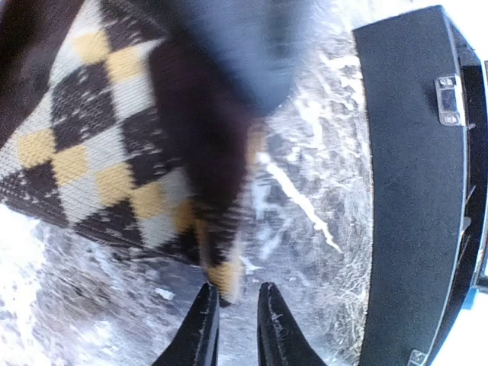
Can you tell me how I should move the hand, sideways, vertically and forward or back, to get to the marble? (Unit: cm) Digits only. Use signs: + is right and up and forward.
[-7, +0, +0]
